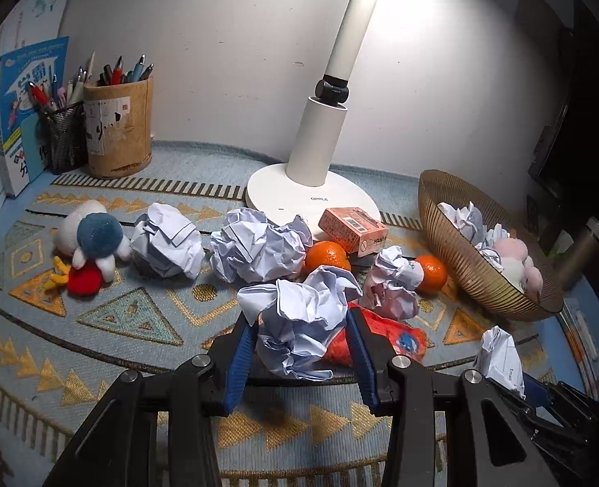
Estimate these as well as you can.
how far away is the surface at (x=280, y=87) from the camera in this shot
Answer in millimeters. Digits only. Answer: 282
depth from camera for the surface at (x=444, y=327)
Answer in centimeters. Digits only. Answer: 20.2
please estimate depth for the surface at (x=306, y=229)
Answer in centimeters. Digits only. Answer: 19.8
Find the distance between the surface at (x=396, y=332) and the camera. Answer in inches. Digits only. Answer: 6.3
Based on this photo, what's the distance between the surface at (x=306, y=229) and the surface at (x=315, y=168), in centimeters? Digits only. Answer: 11.1
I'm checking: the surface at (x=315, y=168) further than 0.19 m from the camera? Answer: yes
